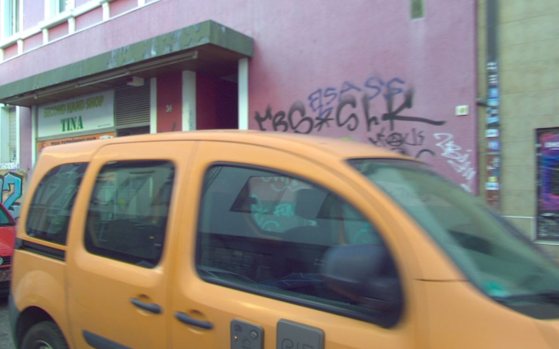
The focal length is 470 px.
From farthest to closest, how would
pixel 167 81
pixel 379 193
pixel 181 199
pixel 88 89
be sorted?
pixel 88 89 → pixel 167 81 → pixel 181 199 → pixel 379 193

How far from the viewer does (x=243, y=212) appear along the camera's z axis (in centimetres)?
391

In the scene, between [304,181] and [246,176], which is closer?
[304,181]

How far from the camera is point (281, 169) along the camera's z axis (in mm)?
1992

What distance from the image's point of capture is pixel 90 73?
7795 mm

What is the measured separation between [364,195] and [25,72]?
11.7m

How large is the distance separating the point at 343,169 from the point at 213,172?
28.0 inches

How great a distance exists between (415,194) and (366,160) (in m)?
0.24

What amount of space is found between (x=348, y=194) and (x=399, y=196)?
0.19 meters

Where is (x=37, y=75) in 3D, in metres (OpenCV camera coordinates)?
(-5.85, -2.33, 10.66)

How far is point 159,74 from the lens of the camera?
26.5ft

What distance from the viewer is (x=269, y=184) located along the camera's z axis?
1976 mm

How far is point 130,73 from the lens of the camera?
7.34 metres

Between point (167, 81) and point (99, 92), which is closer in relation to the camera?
point (167, 81)

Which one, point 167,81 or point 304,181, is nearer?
point 304,181

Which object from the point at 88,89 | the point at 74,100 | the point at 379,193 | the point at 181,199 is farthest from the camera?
the point at 74,100

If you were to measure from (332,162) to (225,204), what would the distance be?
157 cm

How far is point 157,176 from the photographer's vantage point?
2.23 meters

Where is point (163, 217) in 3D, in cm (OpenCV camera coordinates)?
(-102, 37, 404)

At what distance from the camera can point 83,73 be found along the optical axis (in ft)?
25.8

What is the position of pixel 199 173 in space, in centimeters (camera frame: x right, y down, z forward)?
(-37, -1, 216)

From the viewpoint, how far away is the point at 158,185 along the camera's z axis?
2334 millimetres

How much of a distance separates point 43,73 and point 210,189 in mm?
8093
